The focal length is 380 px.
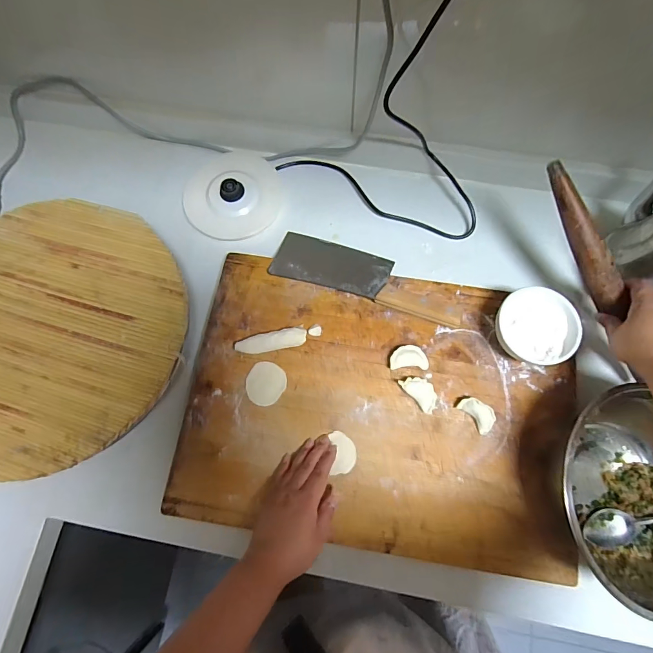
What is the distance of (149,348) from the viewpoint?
0.44 m

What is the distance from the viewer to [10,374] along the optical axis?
0.43 metres

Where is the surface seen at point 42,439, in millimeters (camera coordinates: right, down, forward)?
(-307, 122, 413)

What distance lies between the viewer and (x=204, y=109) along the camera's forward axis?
2.058ft

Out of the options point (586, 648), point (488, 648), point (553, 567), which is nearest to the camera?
point (553, 567)

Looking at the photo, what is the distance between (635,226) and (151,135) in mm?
710

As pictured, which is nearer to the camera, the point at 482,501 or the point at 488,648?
the point at 482,501

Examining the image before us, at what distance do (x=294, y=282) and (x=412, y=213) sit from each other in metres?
0.23

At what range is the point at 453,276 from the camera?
1.870ft

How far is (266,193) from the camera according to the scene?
0.60 m

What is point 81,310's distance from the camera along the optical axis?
0.45 meters

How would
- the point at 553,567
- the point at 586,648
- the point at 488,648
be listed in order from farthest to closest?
the point at 586,648
the point at 488,648
the point at 553,567

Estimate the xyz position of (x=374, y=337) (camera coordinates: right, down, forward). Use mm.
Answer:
(66, 15, 524)

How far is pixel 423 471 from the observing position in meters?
0.48

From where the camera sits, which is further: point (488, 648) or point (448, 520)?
point (488, 648)

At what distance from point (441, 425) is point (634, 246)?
327mm

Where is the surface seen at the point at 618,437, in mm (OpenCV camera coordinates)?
(380, 145, 497)

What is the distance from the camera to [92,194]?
0.58 meters

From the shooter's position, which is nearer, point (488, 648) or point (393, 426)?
point (393, 426)

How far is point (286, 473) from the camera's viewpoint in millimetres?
455

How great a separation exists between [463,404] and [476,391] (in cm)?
2.8

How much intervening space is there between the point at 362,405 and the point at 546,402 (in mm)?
241

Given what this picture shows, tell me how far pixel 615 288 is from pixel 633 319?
0.175ft
